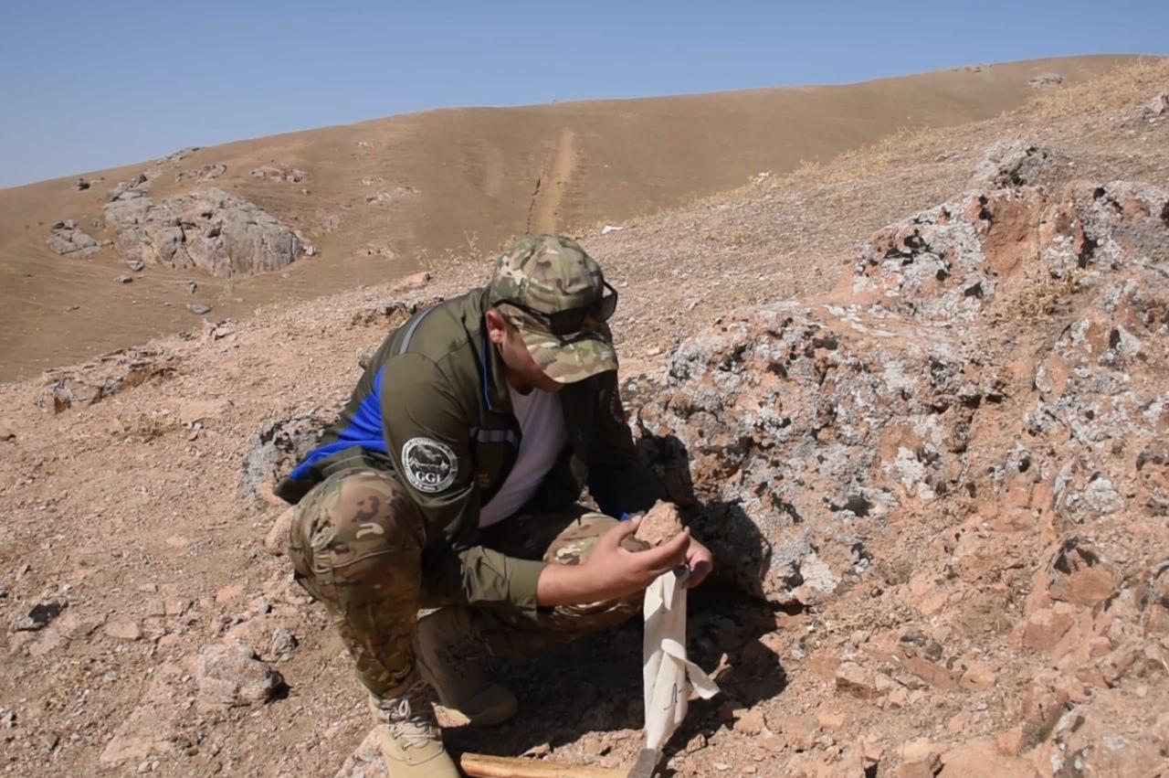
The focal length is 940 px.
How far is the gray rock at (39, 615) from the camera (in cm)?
366.0
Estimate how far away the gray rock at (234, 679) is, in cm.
310.2
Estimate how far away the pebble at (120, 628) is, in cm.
360.4
